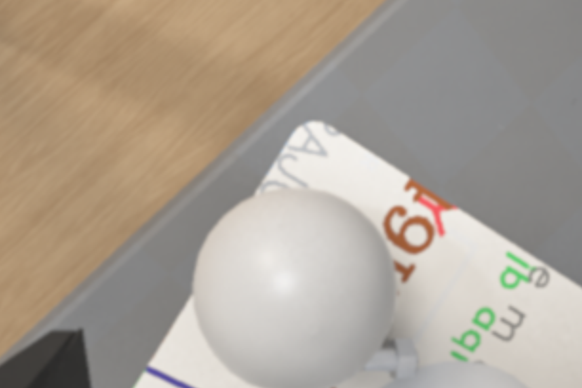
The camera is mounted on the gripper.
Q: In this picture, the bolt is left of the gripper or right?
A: That's right.
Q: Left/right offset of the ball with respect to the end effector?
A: Something like 14 mm to the left.
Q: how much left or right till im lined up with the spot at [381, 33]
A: Something like 11 mm to the right.
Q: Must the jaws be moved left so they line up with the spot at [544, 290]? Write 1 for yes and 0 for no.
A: 0
